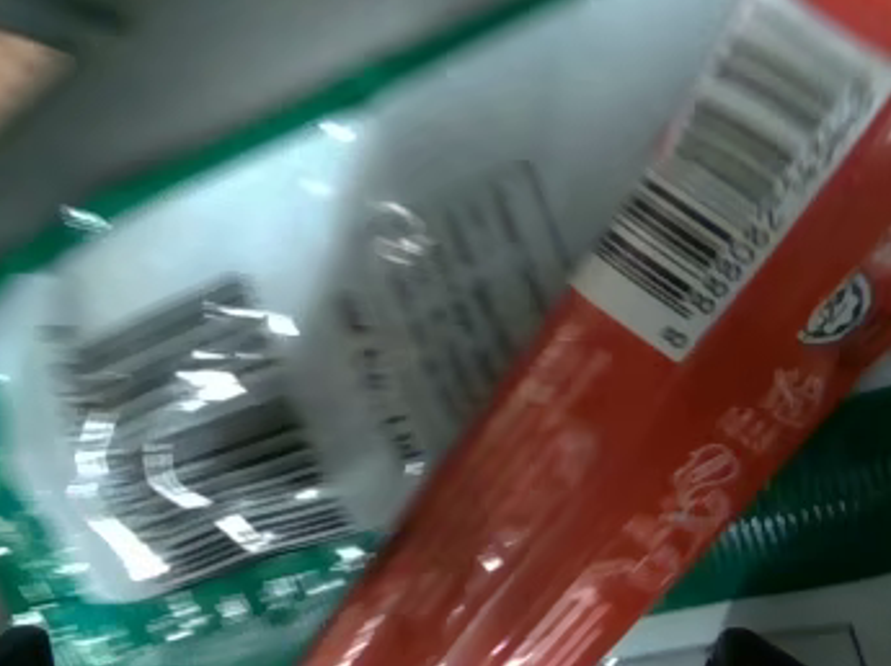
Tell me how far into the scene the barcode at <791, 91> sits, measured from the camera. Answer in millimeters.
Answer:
79 mm
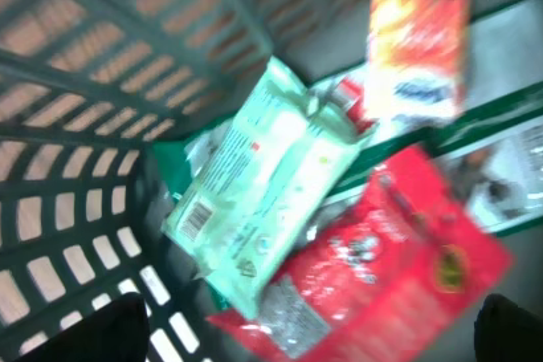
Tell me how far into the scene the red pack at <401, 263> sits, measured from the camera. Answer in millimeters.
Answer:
245 mm
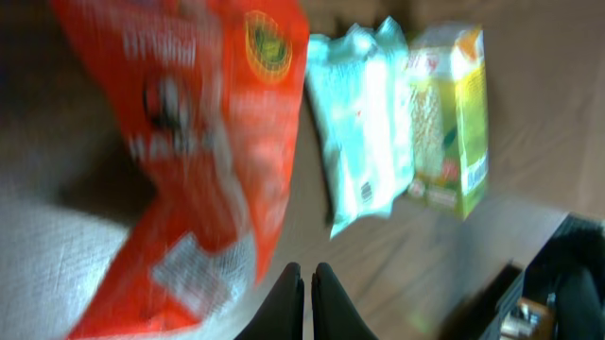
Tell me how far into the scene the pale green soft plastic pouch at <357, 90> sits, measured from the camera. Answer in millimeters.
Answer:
181 mm
